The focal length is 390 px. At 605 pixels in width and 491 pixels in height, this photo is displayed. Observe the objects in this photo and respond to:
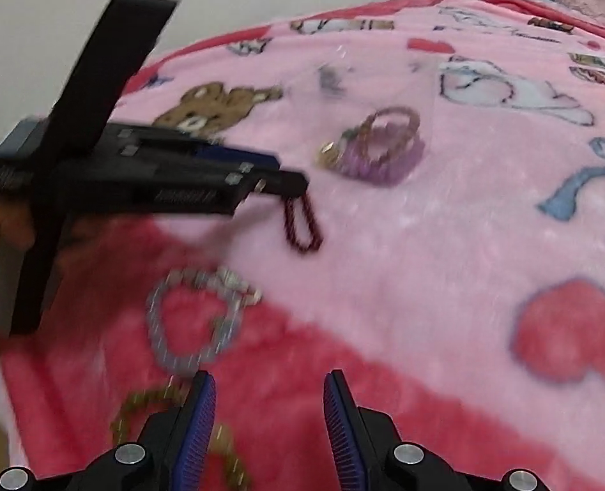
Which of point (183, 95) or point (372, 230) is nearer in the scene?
point (372, 230)

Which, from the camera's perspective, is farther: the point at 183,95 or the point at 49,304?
the point at 183,95

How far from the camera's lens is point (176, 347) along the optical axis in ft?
0.57

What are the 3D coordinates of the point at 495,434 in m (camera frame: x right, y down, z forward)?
(0.073, 0.067, 0.120)

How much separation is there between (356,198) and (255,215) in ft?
0.21

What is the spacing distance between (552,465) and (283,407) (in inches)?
4.23

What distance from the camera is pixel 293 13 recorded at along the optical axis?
1144 mm

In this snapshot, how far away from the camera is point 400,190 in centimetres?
25.2

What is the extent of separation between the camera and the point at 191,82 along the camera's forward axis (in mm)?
549

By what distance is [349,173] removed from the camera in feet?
0.90

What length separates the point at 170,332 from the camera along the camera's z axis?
182 millimetres

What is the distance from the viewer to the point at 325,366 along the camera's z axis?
15.8 centimetres

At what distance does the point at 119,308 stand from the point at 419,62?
0.54m

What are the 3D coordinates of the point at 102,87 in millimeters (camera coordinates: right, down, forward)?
(-83, -70, 143)

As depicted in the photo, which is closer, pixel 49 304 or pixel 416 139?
pixel 49 304

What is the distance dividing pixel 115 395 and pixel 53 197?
9.8 centimetres

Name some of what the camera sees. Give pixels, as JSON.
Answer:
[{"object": "silver-grey bracelet", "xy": [193, 324]}]

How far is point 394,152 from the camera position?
0.894ft
